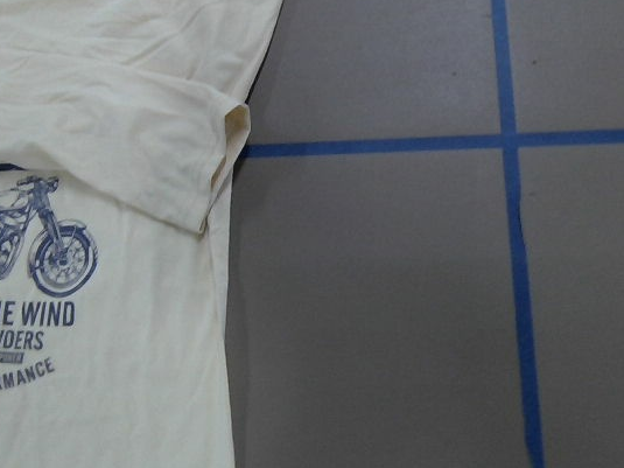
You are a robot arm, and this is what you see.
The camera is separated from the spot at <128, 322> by 367 millimetres.
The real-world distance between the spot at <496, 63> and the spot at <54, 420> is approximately 384 millimetres.
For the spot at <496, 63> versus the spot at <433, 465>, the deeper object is the spot at <496, 63>.
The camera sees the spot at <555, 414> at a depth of 319 millimetres.
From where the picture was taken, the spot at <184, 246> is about 374 millimetres away.
